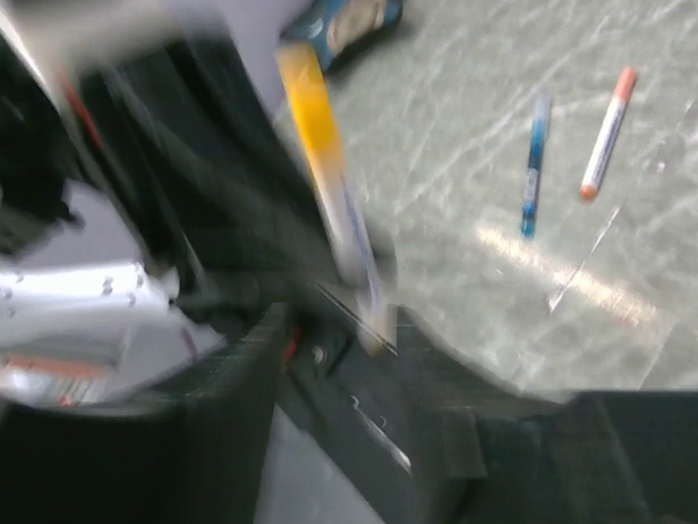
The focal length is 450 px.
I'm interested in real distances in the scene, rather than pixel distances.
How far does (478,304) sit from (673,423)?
385mm

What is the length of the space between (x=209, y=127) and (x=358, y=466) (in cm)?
35.4

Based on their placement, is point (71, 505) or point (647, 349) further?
point (647, 349)

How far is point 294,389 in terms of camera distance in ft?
1.609

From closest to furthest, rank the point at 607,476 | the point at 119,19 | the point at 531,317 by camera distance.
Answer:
the point at 607,476 → the point at 119,19 → the point at 531,317

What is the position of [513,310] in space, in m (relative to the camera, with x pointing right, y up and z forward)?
(0.143, -0.042, 0.385)

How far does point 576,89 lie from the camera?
417 millimetres

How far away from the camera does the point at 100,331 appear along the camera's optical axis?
713mm

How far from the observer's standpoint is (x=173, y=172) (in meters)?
0.175

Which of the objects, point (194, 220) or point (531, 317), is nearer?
point (194, 220)

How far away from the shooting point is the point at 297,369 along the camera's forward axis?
0.496 m

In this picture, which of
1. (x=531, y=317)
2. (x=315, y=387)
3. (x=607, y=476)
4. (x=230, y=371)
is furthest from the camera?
(x=315, y=387)

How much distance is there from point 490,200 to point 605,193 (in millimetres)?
100

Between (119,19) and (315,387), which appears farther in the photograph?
(315,387)

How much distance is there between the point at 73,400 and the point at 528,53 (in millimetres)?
855

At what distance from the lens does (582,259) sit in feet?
1.200

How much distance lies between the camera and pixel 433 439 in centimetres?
6.2

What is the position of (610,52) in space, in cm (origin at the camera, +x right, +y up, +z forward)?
(24.4, 19.5, 40.9)

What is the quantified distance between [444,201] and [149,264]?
1.083ft

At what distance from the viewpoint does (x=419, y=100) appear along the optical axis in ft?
1.727

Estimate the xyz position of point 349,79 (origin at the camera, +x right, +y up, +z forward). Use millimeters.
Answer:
(1, 251, 613)

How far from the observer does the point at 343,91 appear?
613mm

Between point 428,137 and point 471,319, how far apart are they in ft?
0.707
